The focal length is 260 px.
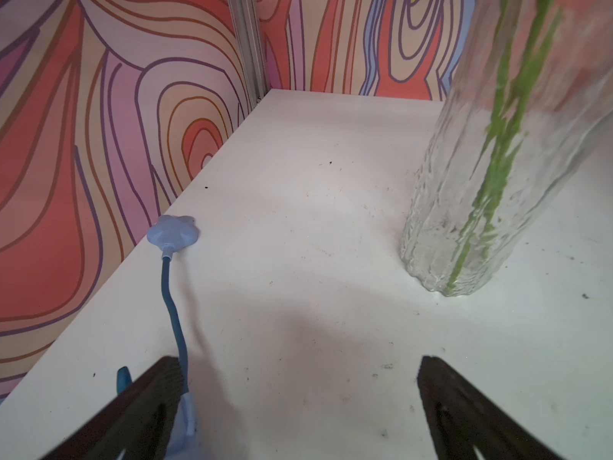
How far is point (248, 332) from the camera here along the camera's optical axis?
0.213 metres

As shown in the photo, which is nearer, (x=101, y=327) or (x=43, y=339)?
(x=101, y=327)

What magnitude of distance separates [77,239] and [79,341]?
10.9cm

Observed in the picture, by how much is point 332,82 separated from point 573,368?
0.479 meters

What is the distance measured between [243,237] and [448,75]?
16.08 inches

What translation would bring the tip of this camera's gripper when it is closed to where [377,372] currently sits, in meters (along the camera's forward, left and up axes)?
(0.094, -0.055, -0.047)

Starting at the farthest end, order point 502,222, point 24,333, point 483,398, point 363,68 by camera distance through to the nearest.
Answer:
point 363,68 > point 24,333 > point 502,222 > point 483,398

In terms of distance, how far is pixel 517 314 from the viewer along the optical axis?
20.7 cm

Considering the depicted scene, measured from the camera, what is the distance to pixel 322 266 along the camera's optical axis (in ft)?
0.807

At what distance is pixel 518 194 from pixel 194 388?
24.0cm

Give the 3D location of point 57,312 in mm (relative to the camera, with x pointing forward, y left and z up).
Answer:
(264, 264, -82)

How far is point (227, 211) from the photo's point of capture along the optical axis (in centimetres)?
30.0

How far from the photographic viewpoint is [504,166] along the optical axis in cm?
13.4

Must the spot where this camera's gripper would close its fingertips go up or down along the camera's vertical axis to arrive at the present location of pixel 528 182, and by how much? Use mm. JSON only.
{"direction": "up", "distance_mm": 72}

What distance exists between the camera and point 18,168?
8.37 inches

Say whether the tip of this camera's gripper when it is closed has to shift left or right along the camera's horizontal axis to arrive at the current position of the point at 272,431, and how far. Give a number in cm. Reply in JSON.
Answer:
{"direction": "left", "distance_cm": 2.0}

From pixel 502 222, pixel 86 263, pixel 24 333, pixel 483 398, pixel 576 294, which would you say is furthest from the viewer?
pixel 86 263

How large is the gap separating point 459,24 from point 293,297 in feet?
1.414

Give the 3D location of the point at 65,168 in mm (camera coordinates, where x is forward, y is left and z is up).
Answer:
(246, 240, 57)

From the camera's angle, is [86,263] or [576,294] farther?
[86,263]

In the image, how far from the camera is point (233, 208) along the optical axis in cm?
30.3

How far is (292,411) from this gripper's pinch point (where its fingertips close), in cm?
10.6

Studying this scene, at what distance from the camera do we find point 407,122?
38.5 centimetres

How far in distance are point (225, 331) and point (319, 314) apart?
0.080 meters

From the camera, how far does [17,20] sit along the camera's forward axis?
0.193 meters

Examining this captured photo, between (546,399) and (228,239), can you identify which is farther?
(228,239)

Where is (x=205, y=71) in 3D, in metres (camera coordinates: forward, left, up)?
(0.390, 0.157, 0.230)
